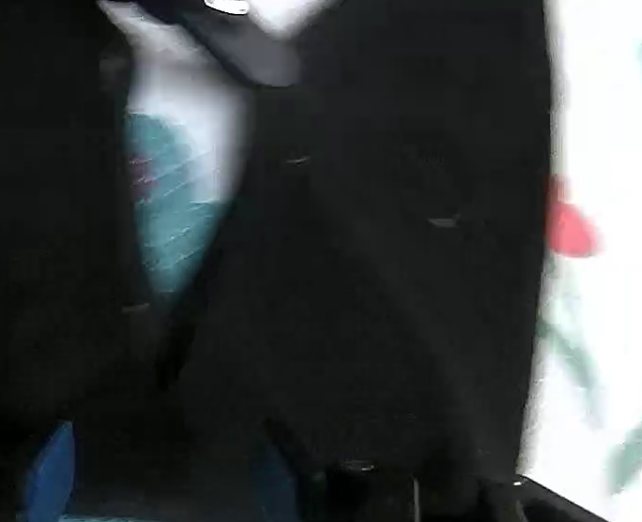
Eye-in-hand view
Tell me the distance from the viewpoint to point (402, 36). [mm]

Looks like 326 mm.

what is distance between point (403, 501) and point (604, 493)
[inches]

6.2 in or so.

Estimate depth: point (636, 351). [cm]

24.7 cm from the camera.

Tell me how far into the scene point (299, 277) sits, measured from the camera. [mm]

That's 237 mm.

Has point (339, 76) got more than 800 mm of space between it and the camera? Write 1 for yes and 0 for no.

0

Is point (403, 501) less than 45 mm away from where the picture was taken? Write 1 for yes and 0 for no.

0

